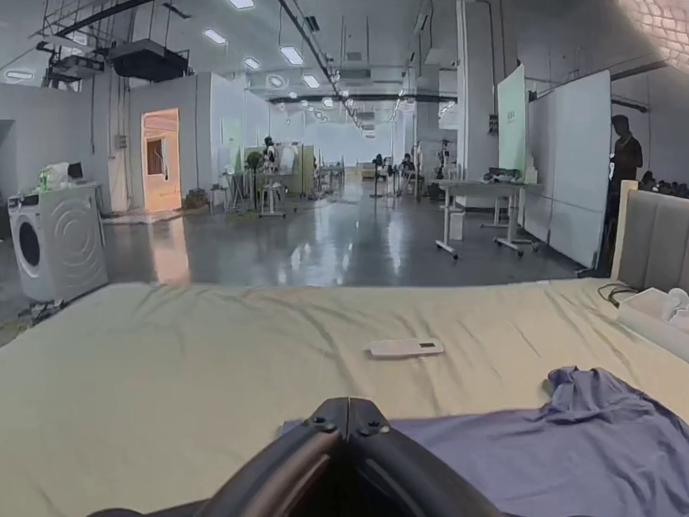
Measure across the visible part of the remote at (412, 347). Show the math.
True span ≈ 16.5 cm
Edges: (368, 350), (443, 346)
Apparent span = √((443 − 368)² + (350 − 346)²) = 75 px
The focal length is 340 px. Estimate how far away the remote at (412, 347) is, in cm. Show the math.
Depth = focal length × true span / apparent span = 340 × 16.5 / 75 = 74.8 cm
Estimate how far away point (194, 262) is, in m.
3.242
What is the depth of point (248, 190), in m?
6.500
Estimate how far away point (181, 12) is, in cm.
517.8
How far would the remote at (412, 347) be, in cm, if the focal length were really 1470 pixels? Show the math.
Depth = focal length × true span / apparent span = 1470 × 16.5 / 75 = 323.4 cm
